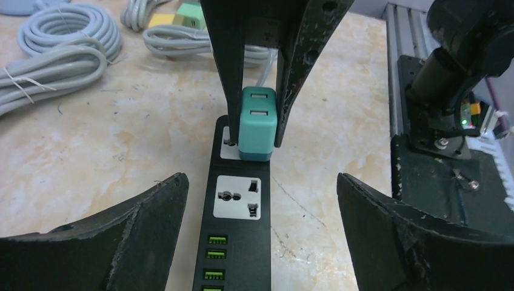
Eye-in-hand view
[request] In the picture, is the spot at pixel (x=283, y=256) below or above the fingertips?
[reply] below
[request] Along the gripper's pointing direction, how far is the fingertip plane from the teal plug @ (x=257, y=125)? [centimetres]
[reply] 4.3 cm
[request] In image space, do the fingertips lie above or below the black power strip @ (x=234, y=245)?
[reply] above
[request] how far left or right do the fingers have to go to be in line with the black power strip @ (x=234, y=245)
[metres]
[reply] left: 0.017 m
